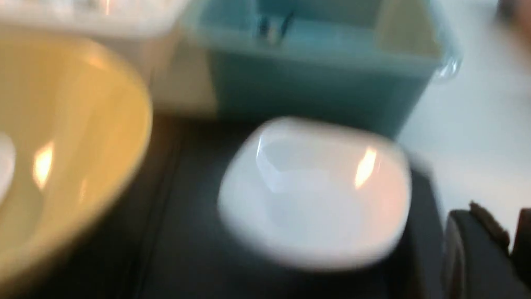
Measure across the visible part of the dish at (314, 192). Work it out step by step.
Real size ≈ 13.0 cm
Edges: (223, 176), (407, 216)
Size in pixels = √((407 - 223)² + (216 - 176)²) = 188 px
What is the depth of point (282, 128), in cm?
38.5
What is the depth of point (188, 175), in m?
0.378
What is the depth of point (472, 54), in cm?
65.5
